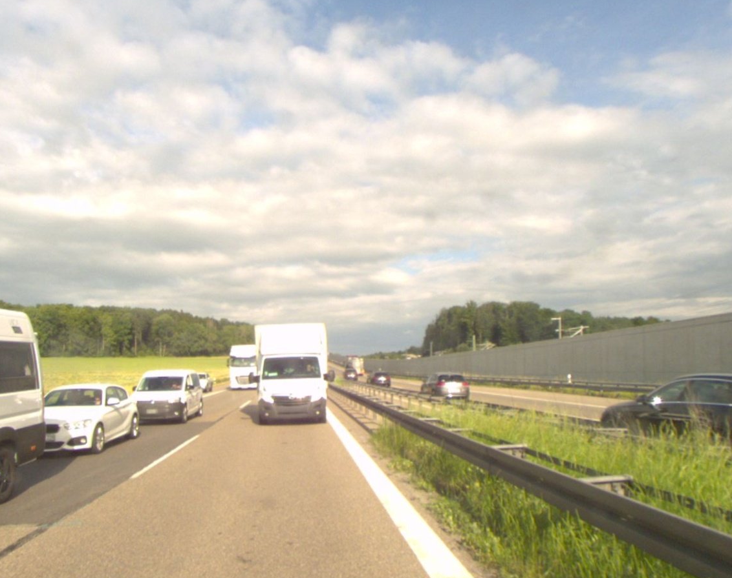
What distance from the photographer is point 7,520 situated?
20.4 ft

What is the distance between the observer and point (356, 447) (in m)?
12.2

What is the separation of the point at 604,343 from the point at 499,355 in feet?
71.2

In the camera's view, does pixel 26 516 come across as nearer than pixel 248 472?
Yes

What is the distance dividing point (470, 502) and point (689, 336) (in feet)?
127

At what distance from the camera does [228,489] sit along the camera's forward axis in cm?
812

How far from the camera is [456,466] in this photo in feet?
25.4

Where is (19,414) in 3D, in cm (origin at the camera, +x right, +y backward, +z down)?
(-458, -710, 162)

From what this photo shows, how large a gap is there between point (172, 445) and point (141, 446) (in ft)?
2.46

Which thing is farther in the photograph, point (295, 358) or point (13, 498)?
point (295, 358)

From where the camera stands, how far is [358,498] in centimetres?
731

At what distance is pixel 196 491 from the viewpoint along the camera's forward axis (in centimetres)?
792

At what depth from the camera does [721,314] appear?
37422mm

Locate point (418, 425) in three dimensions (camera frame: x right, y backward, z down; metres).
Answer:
(0.85, -10.14, 2.40)

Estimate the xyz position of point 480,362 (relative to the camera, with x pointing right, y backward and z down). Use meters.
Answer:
(13.91, -76.08, 9.67)

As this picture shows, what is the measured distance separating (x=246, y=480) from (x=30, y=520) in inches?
127

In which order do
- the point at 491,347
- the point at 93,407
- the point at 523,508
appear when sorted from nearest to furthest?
1. the point at 523,508
2. the point at 93,407
3. the point at 491,347

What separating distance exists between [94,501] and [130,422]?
6268mm

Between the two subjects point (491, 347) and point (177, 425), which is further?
point (491, 347)

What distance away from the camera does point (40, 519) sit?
6.32 metres

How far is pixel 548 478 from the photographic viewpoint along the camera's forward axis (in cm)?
580

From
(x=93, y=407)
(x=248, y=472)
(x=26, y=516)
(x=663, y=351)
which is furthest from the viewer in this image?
(x=663, y=351)

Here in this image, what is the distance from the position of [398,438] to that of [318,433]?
151 inches
